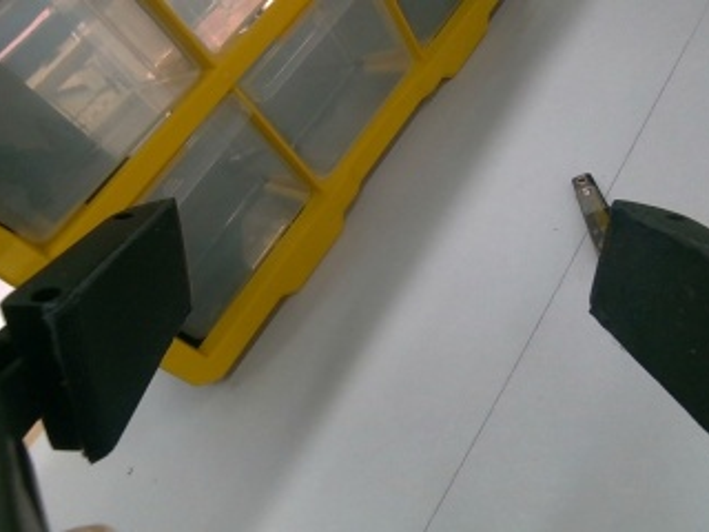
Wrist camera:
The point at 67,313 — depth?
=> About 6.5 centimeters
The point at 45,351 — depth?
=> About 6.5 centimeters
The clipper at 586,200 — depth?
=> About 21.5 centimeters
